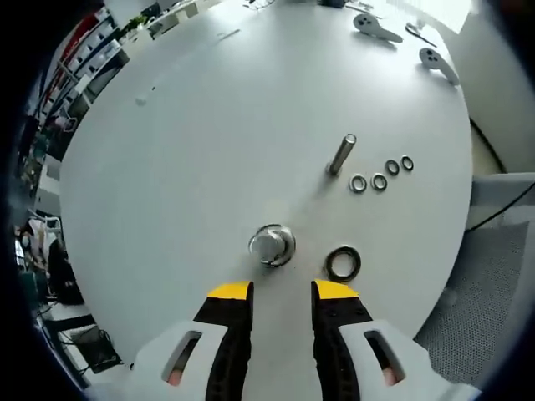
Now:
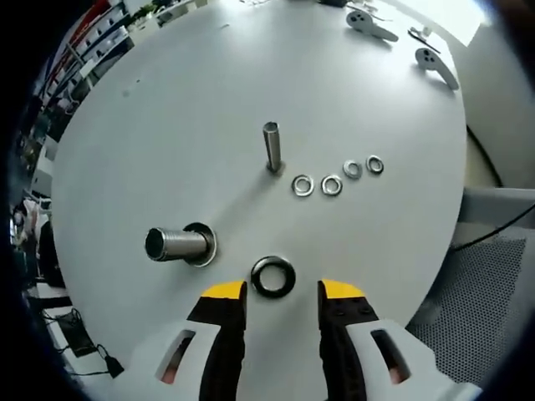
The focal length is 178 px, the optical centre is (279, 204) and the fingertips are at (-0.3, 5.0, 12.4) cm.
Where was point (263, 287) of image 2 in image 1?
[335, 274]
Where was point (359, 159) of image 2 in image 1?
[395, 159]
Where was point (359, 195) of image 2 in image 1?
[400, 189]
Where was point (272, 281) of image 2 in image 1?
[343, 269]
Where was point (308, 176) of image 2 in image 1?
[360, 175]
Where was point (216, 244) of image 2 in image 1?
[293, 241]
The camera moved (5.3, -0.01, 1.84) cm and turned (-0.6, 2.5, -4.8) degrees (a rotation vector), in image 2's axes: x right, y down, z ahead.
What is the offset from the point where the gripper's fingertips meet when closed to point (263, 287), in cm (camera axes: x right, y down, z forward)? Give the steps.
In image 1: (335, 274)
Lens distortion: too large to triangulate
Estimated depth ≈ 13.2 cm
Right of the camera ≈ -1.3 cm
Down from the camera ≈ 6.8 cm
From the fingertips = (right, down, depth) - fingertips = (-1.3, 6.8, 13.2) - (-0.3, 5.0, 12.4) = (-1.0, 1.8, 0.8) cm
If I closed now, would that point be between the fingertips? maybe
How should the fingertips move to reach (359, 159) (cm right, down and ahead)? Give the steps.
In image 1: (395, 159)
Lens distortion: too large to triangulate
Estimated depth ≈ 15.5 cm
Right of the camera ≈ 7.6 cm
Down from the camera ≈ -4.3 cm
From the fingertips = (right, down, depth) - fingertips = (7.6, -4.3, 15.5) - (-0.3, 5.0, 12.4) = (7.9, -9.3, 3.1) cm
If I closed now, would that point be between the fingertips? no
